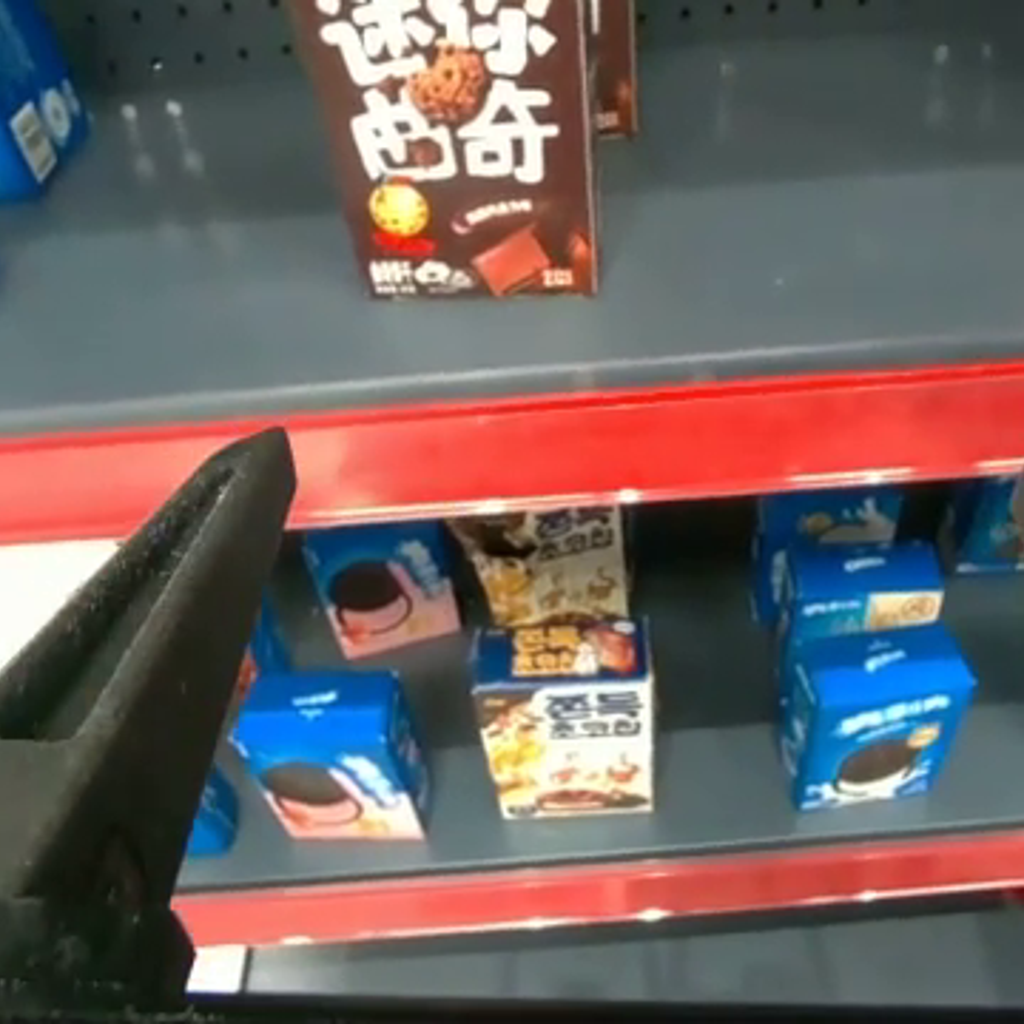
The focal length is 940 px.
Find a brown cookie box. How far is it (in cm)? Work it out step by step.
Location: (450, 83)
Edges: (332, 151), (591, 143)
Span in the image = √((591 - 332)² + (151 - 143)²) = 259 px
Real span ≈ 8.9 cm
Distance from the camera = focal length · real span / span in the image = 940 · 8.9 / 259 = 32.3 cm
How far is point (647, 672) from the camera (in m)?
0.569
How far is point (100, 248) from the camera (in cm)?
40.8
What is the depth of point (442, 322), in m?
0.352
